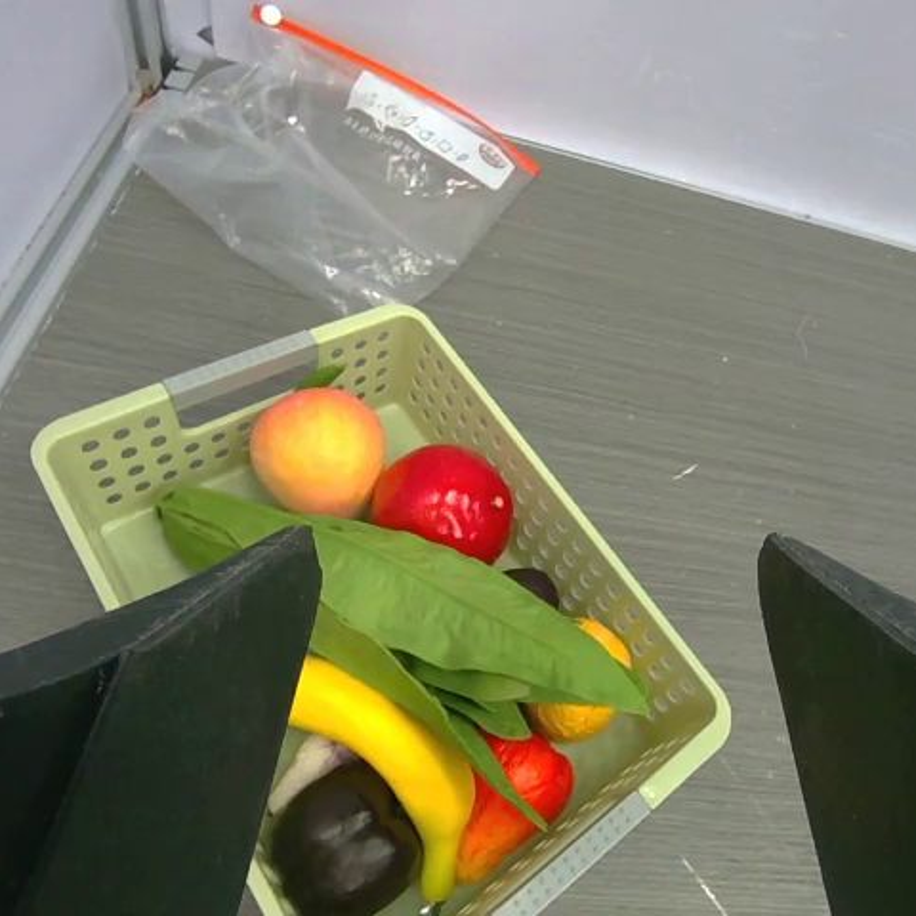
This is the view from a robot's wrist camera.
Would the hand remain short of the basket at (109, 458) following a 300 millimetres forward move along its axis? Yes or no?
no
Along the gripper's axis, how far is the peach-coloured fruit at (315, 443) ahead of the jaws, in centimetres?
17.0 centimetres
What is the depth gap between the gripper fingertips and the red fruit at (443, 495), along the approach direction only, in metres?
0.147 metres
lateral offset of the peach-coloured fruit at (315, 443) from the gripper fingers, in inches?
left 4.7 inches
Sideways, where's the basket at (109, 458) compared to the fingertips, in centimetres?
left 21.5 centimetres
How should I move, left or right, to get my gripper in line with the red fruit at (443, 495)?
left
